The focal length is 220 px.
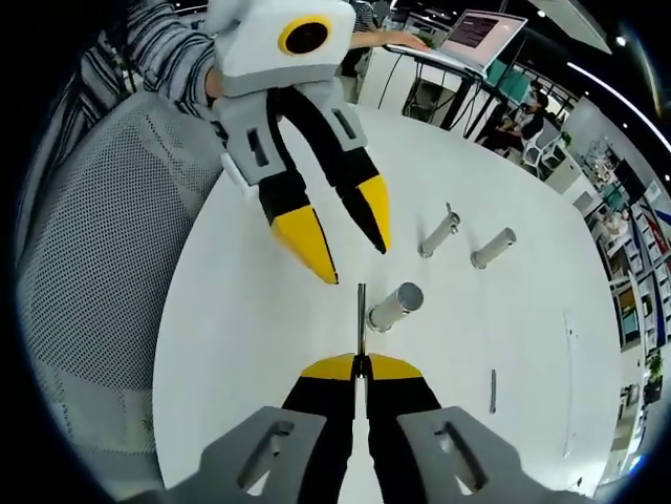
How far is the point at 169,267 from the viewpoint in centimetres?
18.6

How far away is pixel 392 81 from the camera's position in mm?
1366

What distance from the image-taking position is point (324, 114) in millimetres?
119

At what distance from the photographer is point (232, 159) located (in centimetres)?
9.7

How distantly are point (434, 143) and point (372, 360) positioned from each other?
423 millimetres

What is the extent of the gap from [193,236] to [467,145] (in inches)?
21.82

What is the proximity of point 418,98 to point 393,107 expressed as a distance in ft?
1.97

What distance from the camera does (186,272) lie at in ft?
0.56

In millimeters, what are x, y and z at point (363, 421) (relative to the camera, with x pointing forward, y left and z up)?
(144, -12, -135)

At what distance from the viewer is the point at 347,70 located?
2.42 metres

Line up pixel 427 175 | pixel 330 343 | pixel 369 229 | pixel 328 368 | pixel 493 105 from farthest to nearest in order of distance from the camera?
1. pixel 493 105
2. pixel 427 175
3. pixel 330 343
4. pixel 369 229
5. pixel 328 368

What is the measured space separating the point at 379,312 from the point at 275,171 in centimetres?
12.4

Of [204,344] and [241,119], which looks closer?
[241,119]

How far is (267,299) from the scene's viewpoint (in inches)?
7.07

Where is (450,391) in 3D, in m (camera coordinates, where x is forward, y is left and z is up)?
(0.167, -0.097, -0.128)

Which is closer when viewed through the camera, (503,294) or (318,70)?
(318,70)

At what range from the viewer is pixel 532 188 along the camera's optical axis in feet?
1.41

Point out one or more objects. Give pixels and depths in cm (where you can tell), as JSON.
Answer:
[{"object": "loose cotter pin", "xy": [493, 392], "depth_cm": 16.9}, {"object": "mesh chair", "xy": [95, 264]}]
